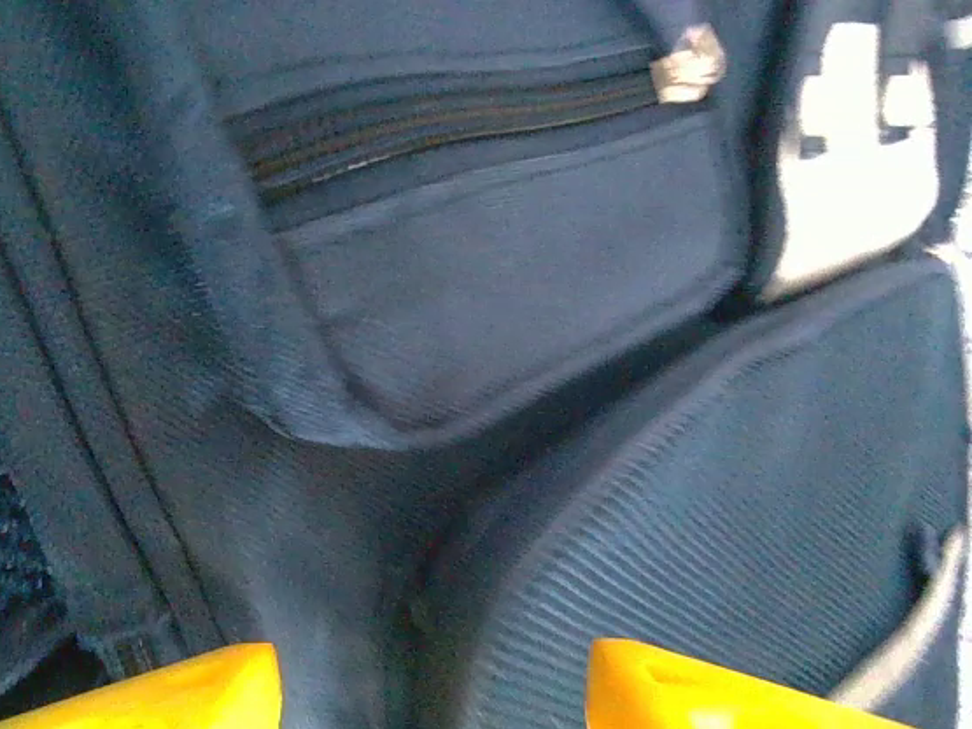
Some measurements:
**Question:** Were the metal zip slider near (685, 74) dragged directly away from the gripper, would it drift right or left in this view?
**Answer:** right

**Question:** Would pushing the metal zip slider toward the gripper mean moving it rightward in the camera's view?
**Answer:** no

